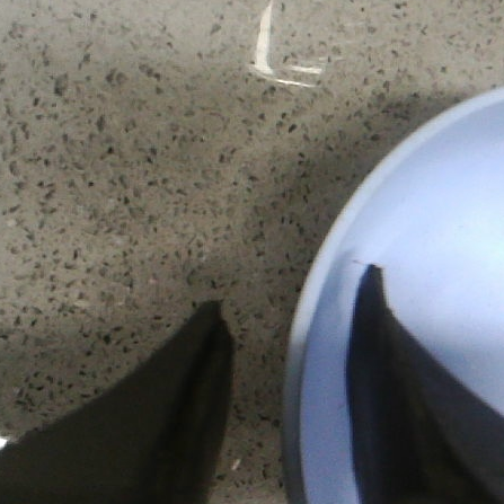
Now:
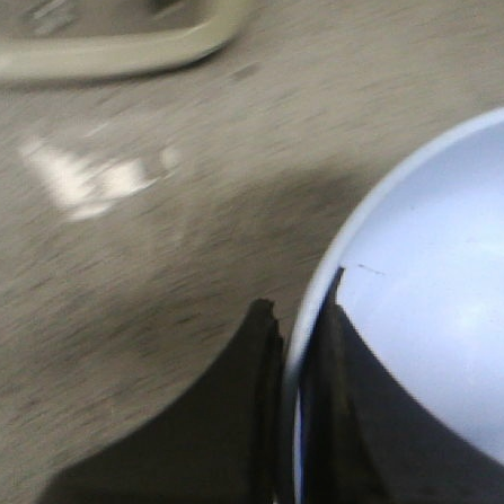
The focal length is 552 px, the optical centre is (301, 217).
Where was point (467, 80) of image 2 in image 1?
out of view
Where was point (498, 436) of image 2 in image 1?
out of view
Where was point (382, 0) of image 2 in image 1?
out of view
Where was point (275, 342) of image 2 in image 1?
on the gripper
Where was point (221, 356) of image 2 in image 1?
on the gripper
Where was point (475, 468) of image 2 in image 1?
on the gripper
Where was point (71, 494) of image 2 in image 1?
on the gripper
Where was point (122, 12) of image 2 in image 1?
out of view
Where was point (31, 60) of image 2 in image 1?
out of view
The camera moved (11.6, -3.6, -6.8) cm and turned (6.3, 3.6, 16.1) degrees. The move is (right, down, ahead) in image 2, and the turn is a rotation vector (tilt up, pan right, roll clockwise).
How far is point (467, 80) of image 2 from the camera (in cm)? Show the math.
Same point in image 1: out of view, so can't triangulate
Depth by eye ≈ 31.8 cm
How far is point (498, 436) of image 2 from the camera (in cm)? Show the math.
Same point in image 1: out of view, so can't triangulate
Depth by eye ≈ 16.6 cm
